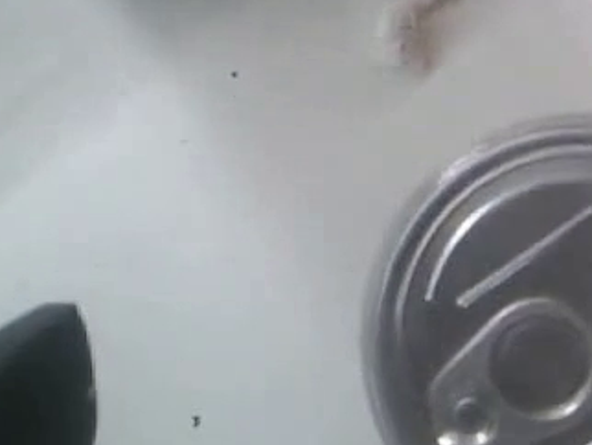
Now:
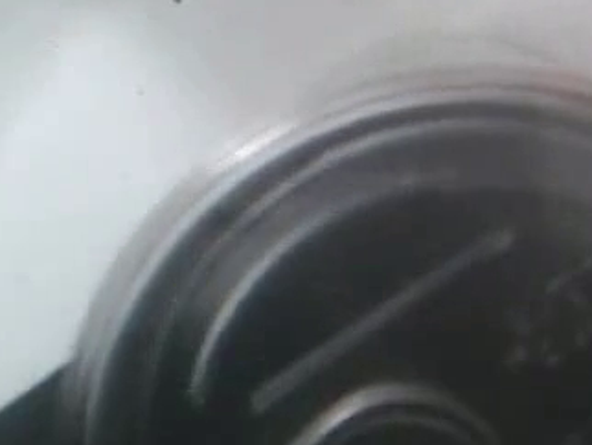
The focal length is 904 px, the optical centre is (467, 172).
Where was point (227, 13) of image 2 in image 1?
[274, 93]
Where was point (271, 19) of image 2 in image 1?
[308, 104]
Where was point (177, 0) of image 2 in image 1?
[234, 75]
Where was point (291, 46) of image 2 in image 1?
[319, 128]
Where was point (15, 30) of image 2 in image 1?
[101, 74]
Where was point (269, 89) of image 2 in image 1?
[293, 158]
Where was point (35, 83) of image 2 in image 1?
[104, 118]
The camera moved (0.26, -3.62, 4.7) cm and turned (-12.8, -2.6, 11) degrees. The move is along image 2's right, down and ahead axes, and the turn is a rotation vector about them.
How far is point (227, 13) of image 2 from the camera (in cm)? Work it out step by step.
In image 1: (274, 93)
Lens distortion: small
Without the rotation = (274, 93) rotated by (12.8, 2.6, -11) degrees = (278, -79)
Shift in y = -79 - 13 = -92 px
Pixels from centre = -79 - 172 = -251 px
Depth = (focal length * move down - pixels from centre * move ahead) / shift = (904 * (-3.62) - (-251) * 4.7) / (-92) = (-3272.48 - (-1179.7)) / (-92) = -2092.78 / (-92) = 22.7 cm
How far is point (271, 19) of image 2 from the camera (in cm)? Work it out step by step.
In image 1: (308, 104)
Lens distortion: small
Without the rotation = (308, 104) rotated by (12.8, 2.6, -11) degrees = (314, -74)
Shift in y = -74 - 19 = -93 px
Pixels from centre = -74 - 172 = -246 px
Depth = (focal length * move down - pixels from centre * move ahead) / shift = (904 * (-3.62) - (-246) * 4.7) / (-93) = (-3272.48 - (-1156.2)) / (-93) = -2116.28 / (-93) = 22.8 cm
